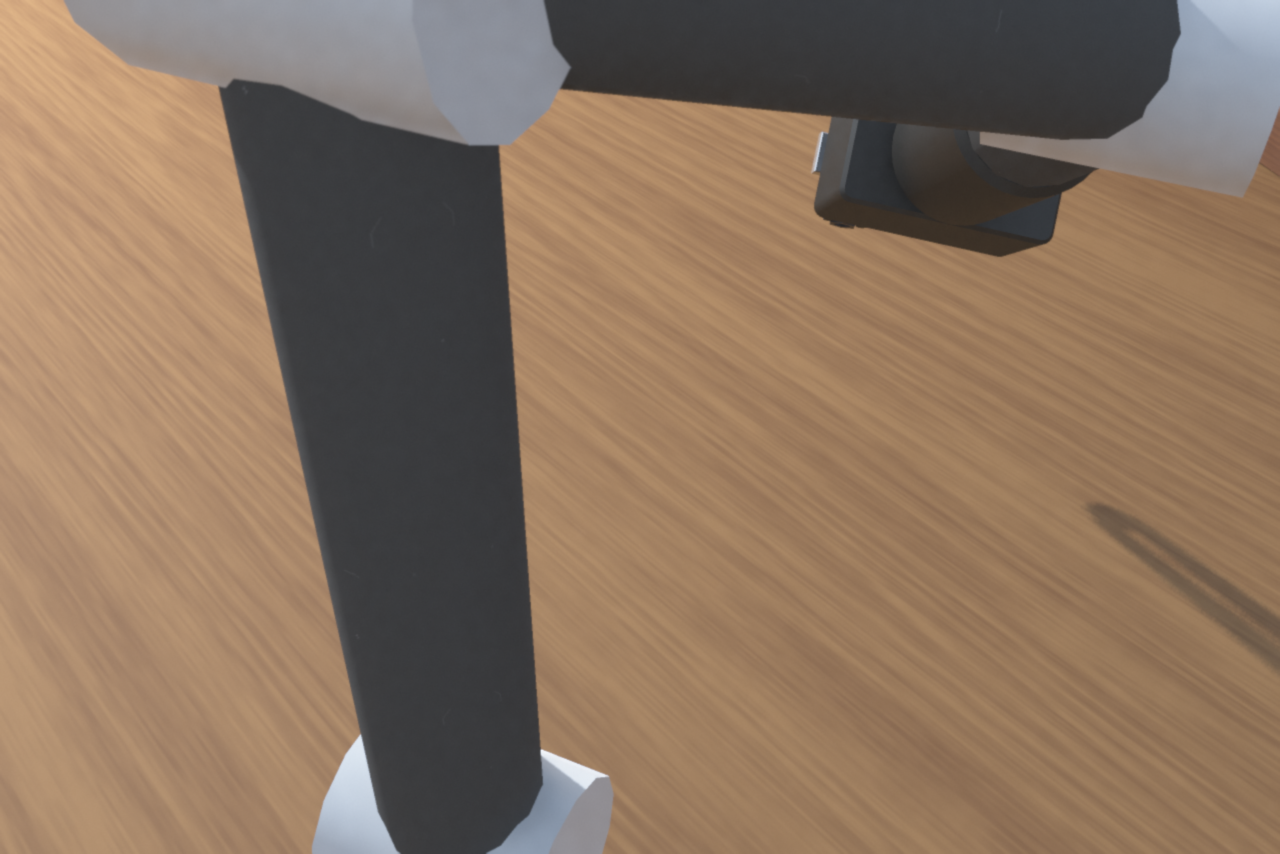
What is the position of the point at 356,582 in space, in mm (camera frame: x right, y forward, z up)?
(-65, 290, -35)

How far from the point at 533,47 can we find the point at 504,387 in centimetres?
7.8

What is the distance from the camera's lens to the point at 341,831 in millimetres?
374

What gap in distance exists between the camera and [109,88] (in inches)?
40.81

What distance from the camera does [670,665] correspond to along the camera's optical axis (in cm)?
58.6

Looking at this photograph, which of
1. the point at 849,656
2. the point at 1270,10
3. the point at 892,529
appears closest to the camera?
the point at 1270,10

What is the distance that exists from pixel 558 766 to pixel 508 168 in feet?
2.085

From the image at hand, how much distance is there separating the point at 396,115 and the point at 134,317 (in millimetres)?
650

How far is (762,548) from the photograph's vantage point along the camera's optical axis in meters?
0.644

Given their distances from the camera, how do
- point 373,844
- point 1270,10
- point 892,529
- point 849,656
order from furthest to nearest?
point 892,529, point 849,656, point 373,844, point 1270,10

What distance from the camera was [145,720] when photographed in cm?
55.9

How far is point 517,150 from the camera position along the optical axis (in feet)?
3.164

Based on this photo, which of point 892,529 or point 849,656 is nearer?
point 849,656

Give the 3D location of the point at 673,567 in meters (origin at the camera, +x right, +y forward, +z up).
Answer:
(0.017, 0.633, -0.070)

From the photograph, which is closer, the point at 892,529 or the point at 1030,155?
the point at 1030,155

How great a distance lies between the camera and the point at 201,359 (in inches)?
29.90

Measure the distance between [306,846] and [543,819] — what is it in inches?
7.53

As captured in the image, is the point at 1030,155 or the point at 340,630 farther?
the point at 1030,155

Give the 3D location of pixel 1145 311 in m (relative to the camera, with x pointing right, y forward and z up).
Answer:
(0.322, 0.810, 0.074)

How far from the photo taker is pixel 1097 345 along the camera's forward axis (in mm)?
782

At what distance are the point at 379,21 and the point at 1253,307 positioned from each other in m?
0.765

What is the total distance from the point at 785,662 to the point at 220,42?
0.443 m

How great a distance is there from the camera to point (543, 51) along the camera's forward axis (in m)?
0.220
